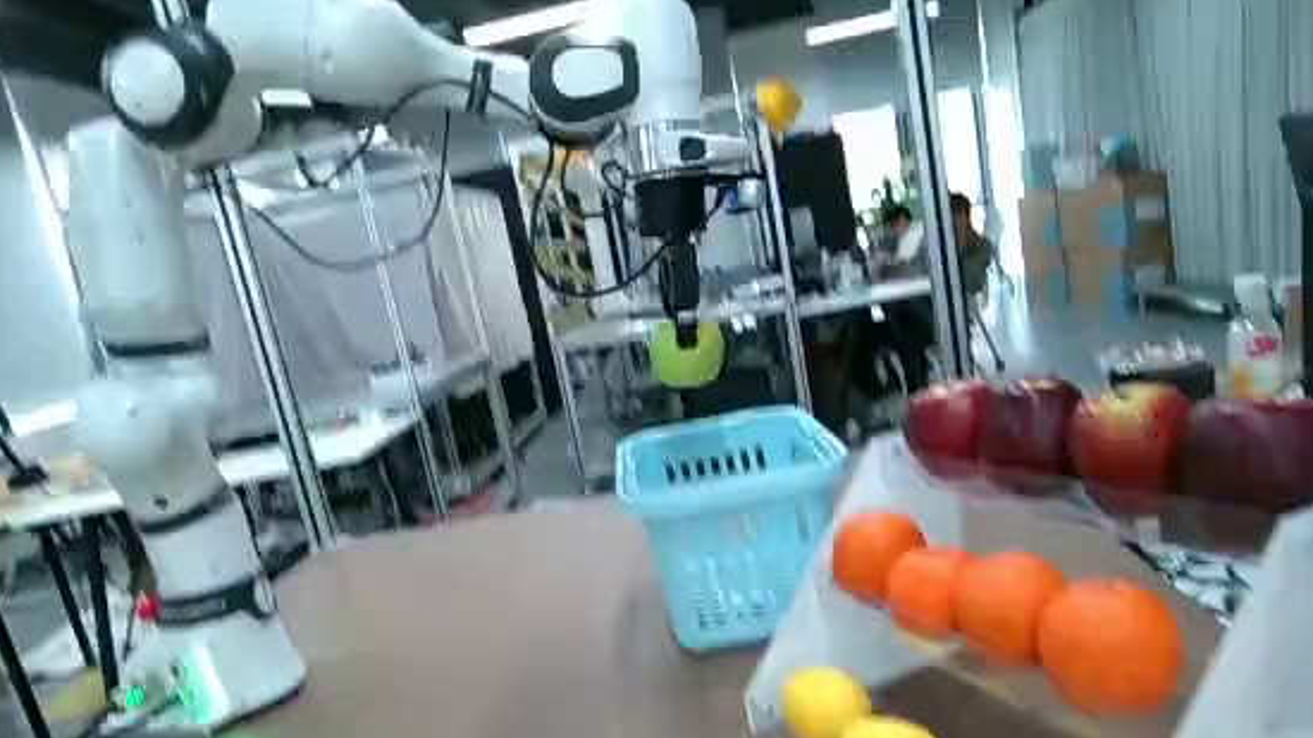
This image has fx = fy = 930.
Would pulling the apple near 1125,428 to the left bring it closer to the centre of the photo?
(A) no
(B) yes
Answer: B
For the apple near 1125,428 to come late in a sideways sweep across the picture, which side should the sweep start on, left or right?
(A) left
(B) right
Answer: A
